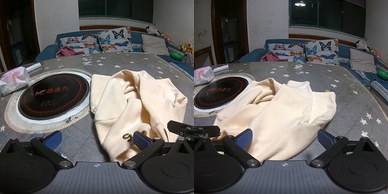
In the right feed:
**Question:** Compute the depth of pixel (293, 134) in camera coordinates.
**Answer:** ~0.18m

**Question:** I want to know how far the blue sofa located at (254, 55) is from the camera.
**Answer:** ~1.38m

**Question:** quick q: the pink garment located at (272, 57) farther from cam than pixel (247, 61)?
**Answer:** yes

